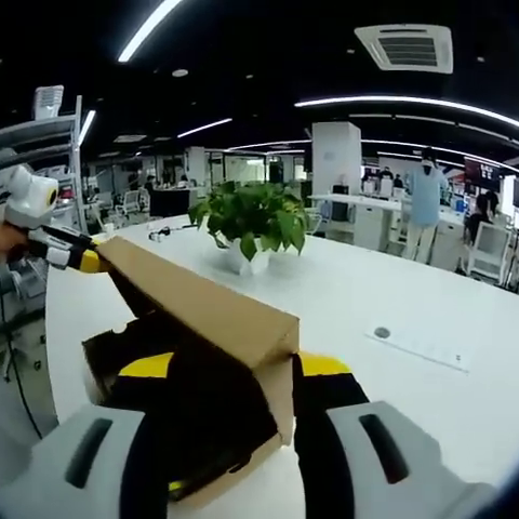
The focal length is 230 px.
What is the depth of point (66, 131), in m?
1.650
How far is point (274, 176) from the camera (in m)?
5.575
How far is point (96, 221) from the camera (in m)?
4.419
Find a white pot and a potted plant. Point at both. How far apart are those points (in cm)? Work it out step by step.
White pot: at (240, 265), depth ≈ 72.4 cm
Potted plant: at (257, 218), depth ≈ 62.5 cm
Gap across the image ≈ 14.0 cm
Depth gap = 72.4 − 62.5 = 9.9 cm
Total distance = √(gap across the image² + depth gap²) = √(14.0² + 9.9²) = 17.1 cm
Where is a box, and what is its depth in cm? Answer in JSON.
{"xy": [187, 314], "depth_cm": 13.0}
